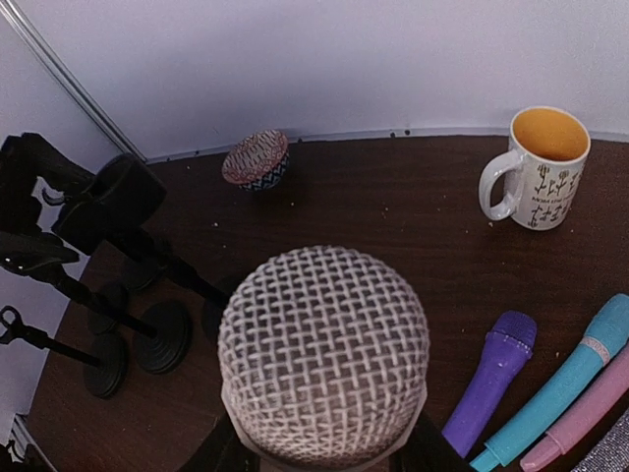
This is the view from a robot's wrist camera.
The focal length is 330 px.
Query: What distance separates the spot at pixel (226, 33) from the camera?
Result: Approximately 17.6 inches.
Query: Which is closer to the camera if you compare the spot at pixel (497, 386) and the spot at pixel (65, 38)?
Result: Closer: the spot at pixel (497, 386)
Query: Work out how far the spot at pixel (87, 156) is from the camera's viewpoint.
Result: Depth: 26.5 inches.
Query: Find the distance between the spot at pixel (125, 91) and the spot at pixel (65, 38).
Result: Close to 7.8 inches.
Query: Any idea how far the spot at pixel (87, 156) is from the spot at pixel (226, 33)?
Result: ~19.6 inches
Query: Need depth of the spot at pixel (125, 91) from the camera.
Result: It's roughly 23.6 inches from the lens.
